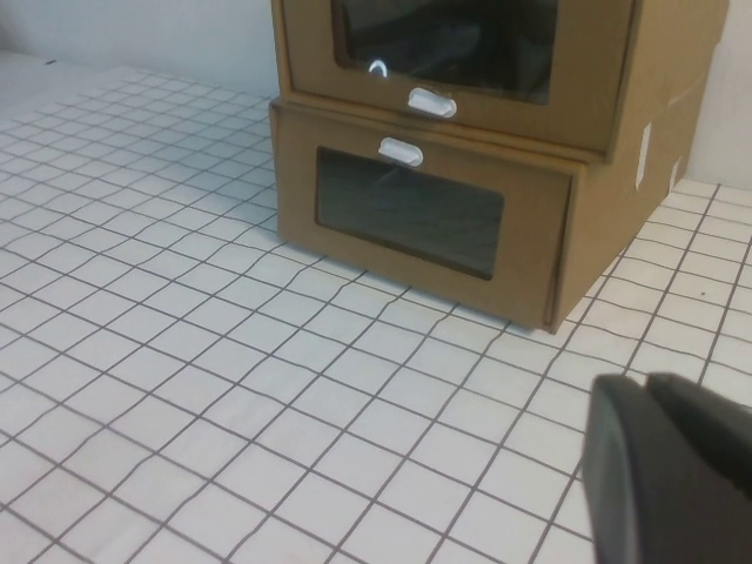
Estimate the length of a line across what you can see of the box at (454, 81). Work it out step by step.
True size ≈ 37.6 cm
Edges: (281, 81), (699, 81)
Size in the image = 699 - 281 = 418 px
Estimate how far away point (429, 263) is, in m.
0.591
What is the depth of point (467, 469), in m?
0.446
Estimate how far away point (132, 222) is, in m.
0.745
